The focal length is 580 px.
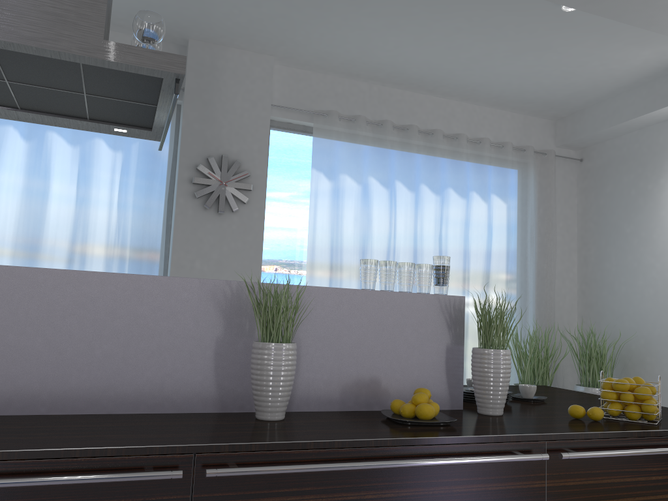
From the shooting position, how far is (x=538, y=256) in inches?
243

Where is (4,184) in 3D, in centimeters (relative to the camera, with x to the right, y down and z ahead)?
(-252, -51, 442)

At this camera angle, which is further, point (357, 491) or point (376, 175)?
point (376, 175)

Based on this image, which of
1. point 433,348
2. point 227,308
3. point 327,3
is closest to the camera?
point 227,308

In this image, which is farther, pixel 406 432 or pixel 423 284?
pixel 423 284

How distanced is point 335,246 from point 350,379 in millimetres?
3237

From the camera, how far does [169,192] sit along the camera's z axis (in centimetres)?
501

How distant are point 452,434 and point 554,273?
4.87m

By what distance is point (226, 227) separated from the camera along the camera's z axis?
4909mm

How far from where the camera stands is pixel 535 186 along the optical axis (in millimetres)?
6253

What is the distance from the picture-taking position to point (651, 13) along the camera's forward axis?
3.67 metres

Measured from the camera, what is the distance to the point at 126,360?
1.86 m

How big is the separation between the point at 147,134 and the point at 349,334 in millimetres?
1462

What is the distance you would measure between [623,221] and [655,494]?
4.44 metres

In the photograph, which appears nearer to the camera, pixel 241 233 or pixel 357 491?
pixel 357 491

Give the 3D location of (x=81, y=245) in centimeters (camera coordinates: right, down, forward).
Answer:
(-200, -4, 457)

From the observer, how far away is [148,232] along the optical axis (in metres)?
4.73

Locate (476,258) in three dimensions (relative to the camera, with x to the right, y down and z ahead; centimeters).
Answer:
(144, 8, 586)

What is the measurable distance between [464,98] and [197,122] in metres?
2.76

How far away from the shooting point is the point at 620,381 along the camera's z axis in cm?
221

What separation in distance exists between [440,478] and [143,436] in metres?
0.85

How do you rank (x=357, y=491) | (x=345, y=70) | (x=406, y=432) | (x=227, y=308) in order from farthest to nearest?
(x=345, y=70) > (x=227, y=308) > (x=406, y=432) > (x=357, y=491)

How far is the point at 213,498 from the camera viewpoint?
57.6 inches
